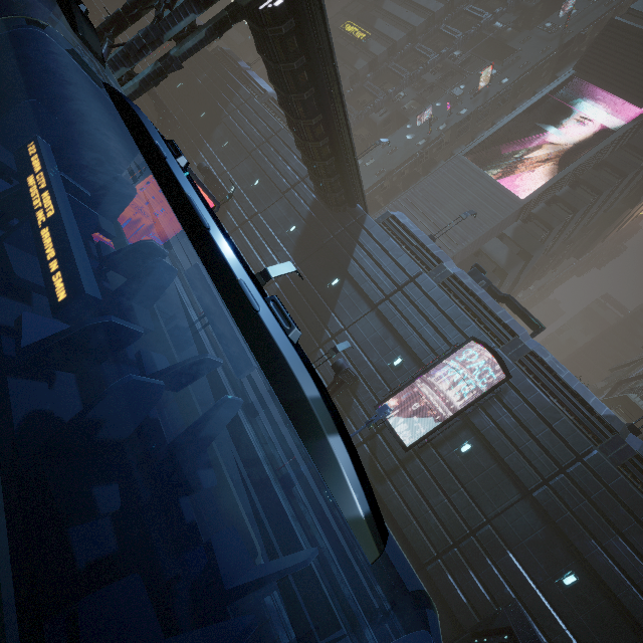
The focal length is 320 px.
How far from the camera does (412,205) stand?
3425 centimetres

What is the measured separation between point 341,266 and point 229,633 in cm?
2072

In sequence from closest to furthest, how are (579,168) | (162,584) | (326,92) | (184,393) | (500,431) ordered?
(162,584)
(184,393)
(326,92)
(500,431)
(579,168)

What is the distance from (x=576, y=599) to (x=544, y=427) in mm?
6825

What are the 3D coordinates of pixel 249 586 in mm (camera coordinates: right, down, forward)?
(-569, 2097, 2547)

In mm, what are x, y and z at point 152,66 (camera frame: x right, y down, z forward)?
(-6105, -9184, 11594)

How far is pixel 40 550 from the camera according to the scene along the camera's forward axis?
77.9 inches

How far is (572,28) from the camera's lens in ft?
124

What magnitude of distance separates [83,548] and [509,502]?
17.9 metres

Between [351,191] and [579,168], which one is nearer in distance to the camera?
[351,191]

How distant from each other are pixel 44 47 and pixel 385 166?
39.2 metres

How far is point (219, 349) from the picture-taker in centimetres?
1669

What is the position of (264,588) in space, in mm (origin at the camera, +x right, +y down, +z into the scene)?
(-1250, 5876, 7082)

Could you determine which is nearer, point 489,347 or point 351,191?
point 489,347

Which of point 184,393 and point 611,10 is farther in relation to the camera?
point 611,10

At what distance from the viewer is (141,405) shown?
2.35 metres

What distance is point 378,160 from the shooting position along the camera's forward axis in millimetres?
39312

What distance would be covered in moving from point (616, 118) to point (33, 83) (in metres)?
70.5

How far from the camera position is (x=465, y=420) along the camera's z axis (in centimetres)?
1667

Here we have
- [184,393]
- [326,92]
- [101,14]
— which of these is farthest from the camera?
[101,14]

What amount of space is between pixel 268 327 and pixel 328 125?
17360 mm

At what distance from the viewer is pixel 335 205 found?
22.0 m

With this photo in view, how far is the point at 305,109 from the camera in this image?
51.3ft
